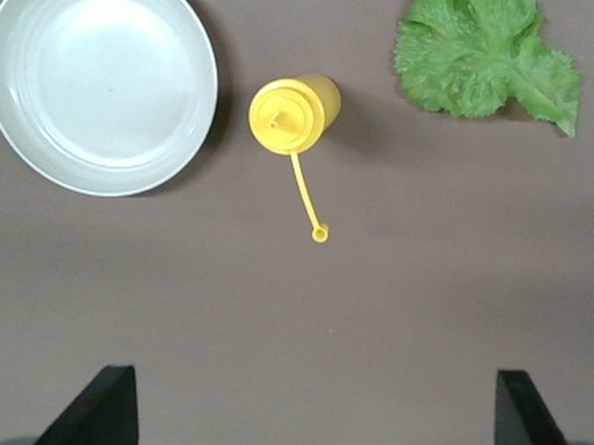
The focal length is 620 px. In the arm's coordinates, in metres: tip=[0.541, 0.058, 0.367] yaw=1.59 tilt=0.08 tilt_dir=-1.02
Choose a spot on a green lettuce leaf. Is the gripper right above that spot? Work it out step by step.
Green lettuce leaf: at (485, 67)
Going straight down, the gripper lands at: (374, 163)
Error right in the image ≈ 0.091 m
Error up in the image ≈ 0.082 m
Image right, in the arm's axes = (cos(yaw), sin(yaw)) = (cos(1.59), sin(1.59)) = (-0.019, 1.000)
Image up, in the arm's axes = (-sin(yaw), cos(yaw)) = (-1.000, -0.019)
Move = error right × image right + error up × image up = 0.091 × (-0.019, 1.000) + 0.082 × (-1.000, -0.019) = (-0.084, 0.089) m
New position = tip + move = (0.541, 0.058) + (-0.084, 0.089) = (0.457, 0.147) m
Length of the move = √((-0.084)² + 0.089²) = 0.122 m
Lined up (within 0.02 m)? 0.122 ≥ 0.02, so no
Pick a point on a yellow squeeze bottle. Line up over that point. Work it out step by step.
Yellow squeeze bottle: at (292, 114)
Going straight down, the gripper lands at: (374, 163)
Error right in the image ≈ -0.043 m
Error up in the image ≈ 0.055 m
Image right, in the arm's axes = (cos(yaw), sin(yaw)) = (cos(1.59), sin(1.59)) = (-0.019, 1.000)
Image up, in the arm's axes = (-sin(yaw), cos(yaw)) = (-1.000, -0.019)
Move = error right × image right + error up × image up = -0.043 × (-0.019, 1.000) + 0.055 × (-1.000, -0.019) = (-0.054, -0.044) m
New position = tip + move = (0.541, 0.058) + (-0.054, -0.044) = (0.487, 0.014) m
Length of the move = √((-0.054)² + (-0.044)²) = 0.070 m
Already lined up (within 0.02 m)? 0.070 ≥ 0.02, so no
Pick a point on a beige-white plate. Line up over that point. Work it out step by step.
Beige-white plate: at (99, 73)
Going straight down, the gripper lands at: (374, 163)
Error right in the image ≈ -0.236 m
Error up in the image ≈ 0.080 m
Image right, in the arm's axes = (cos(yaw), sin(yaw)) = (cos(1.59), sin(1.59)) = (-0.019, 1.000)
Image up, in the arm's axes = (-sin(yaw), cos(yaw)) = (-1.000, -0.019)
Move = error right × image right + error up × image up = -0.236 × (-0.019, 1.000) + 0.080 × (-1.000, -0.019) = (-0.076, -0.238) m
New position = tip + move = (0.541, 0.058) + (-0.076, -0.238) = (0.465, -0.180) m
Length of the move = √((-0.076)² + (-0.238)²) = 0.250 m
Already lined up (within 0.02 m)? 0.250 ≥ 0.02, so no
